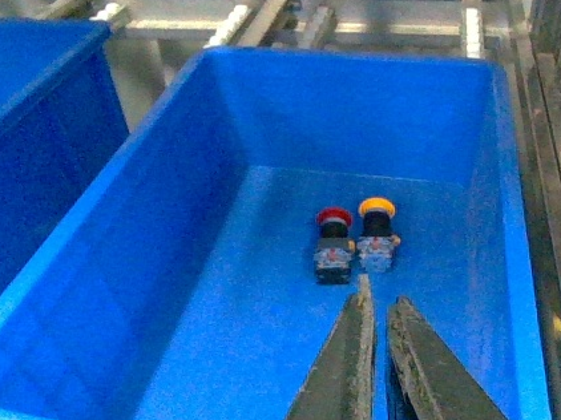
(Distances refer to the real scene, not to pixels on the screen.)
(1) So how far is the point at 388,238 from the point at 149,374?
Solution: That's roughly 26.6 cm.
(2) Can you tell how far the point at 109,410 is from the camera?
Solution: It's 44.9 cm away.
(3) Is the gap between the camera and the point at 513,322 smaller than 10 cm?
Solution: No
